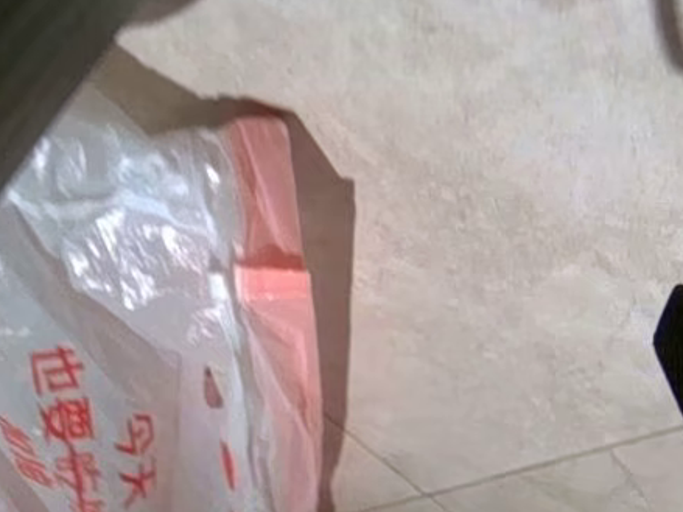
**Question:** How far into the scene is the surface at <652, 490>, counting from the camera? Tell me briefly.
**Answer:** Roughly 45.2 centimetres from the viewpoint.

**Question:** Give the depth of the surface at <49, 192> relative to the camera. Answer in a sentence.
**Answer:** Its depth is about 40.5 centimetres.

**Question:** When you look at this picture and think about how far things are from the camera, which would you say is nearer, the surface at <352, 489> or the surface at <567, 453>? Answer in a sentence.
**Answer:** The surface at <567, 453> is closest.

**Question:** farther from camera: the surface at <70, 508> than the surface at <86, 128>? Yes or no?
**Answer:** Yes

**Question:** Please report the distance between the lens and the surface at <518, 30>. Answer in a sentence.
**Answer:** That's 30.7 centimetres.

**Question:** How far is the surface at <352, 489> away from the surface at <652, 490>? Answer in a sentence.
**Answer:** I get 17.4 centimetres.

